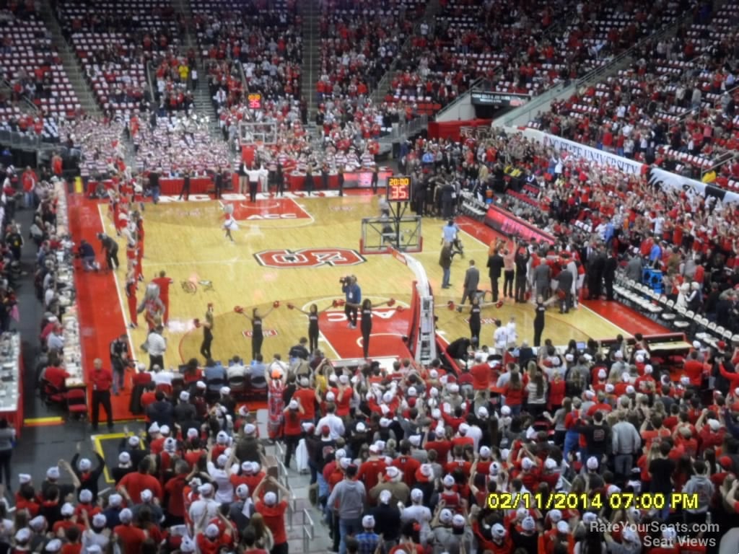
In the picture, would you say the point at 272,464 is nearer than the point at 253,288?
Yes

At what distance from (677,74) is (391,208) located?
14.7 metres

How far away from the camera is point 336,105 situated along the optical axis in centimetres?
4609

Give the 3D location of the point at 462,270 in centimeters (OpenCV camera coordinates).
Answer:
(256, -19, 2894)

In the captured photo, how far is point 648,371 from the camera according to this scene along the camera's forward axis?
1716 centimetres

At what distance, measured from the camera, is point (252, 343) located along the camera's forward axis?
21109mm

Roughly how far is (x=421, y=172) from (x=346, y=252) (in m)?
7.33

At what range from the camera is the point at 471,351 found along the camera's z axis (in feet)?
68.9

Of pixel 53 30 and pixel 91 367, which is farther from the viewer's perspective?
pixel 53 30

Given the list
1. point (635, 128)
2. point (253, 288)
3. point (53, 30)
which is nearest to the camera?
point (253, 288)

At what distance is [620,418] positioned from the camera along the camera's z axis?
14648mm

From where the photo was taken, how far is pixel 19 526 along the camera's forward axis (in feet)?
37.5

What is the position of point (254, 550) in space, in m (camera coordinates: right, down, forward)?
(-1.20, 2.84, 10.96)

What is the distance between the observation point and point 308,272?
2839cm

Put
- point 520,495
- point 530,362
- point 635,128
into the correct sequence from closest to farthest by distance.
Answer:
point 520,495 < point 530,362 < point 635,128

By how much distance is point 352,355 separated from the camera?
22375 millimetres

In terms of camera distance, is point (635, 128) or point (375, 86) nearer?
point (635, 128)

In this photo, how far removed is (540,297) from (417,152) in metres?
16.3

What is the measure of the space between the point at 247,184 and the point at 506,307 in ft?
51.6

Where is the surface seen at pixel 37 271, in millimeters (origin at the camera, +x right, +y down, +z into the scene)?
(-8012, -130, 25453)

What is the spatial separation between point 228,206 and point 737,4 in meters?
24.6

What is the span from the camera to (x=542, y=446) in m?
13.6

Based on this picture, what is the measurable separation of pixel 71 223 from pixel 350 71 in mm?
19796
